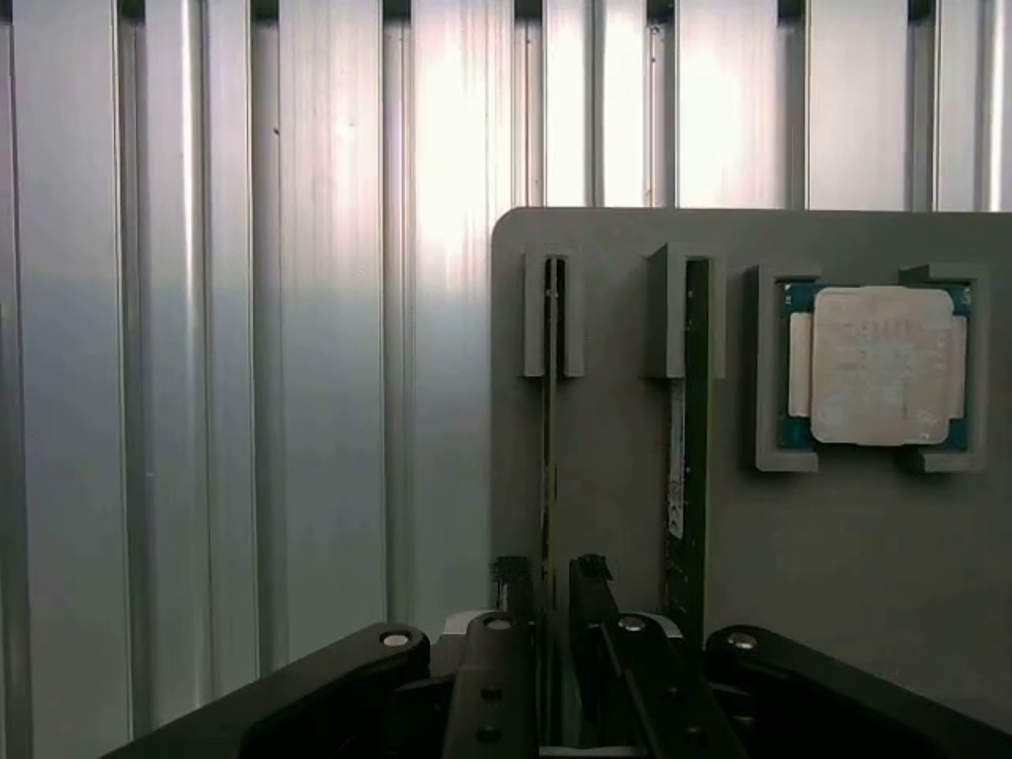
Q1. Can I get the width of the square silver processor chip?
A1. About 0.042 metres.

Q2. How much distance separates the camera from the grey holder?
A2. About 0.182 metres.

